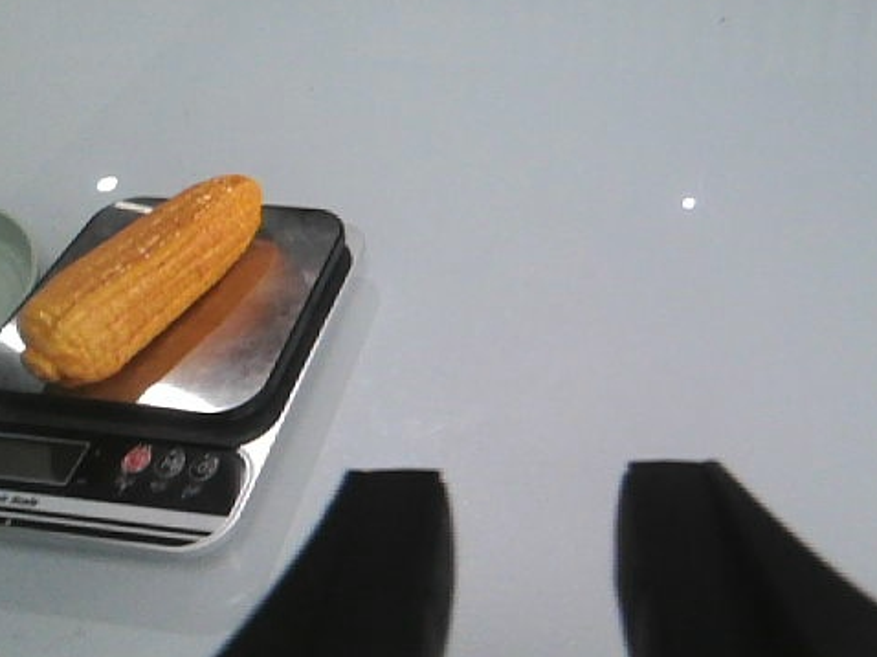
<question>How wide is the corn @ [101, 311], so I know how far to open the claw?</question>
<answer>Probably around 1.7 inches.</answer>
